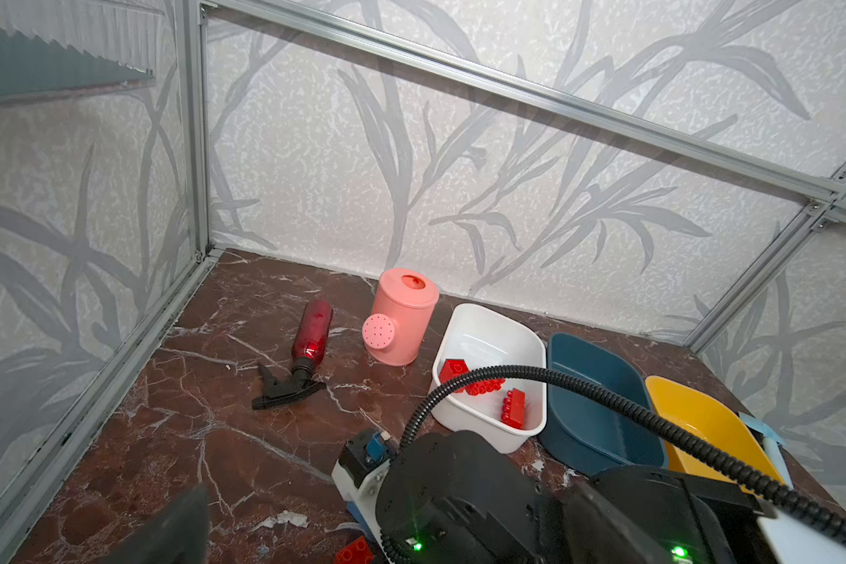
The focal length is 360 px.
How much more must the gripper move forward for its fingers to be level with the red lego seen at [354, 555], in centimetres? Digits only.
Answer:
14.7
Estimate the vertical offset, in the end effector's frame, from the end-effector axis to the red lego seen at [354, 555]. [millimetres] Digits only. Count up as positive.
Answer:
-274
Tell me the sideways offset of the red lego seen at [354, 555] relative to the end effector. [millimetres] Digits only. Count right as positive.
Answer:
-28
